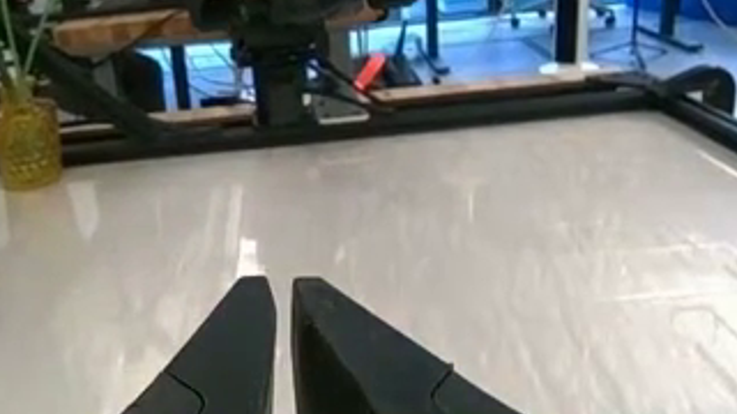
The yellow vase located at [21, 141] is less than 30 centimeters from camera, true? Yes or no?
Answer:
no
Find the depth of pixel [505, 387].
Answer:
38.7 centimeters
What distance is pixel [33, 198] from the camera at?
Answer:
66.3 centimeters
Is pixel [629, 189] set back farther from the camera than pixel [682, 240]? Yes or no?
Answer:
yes
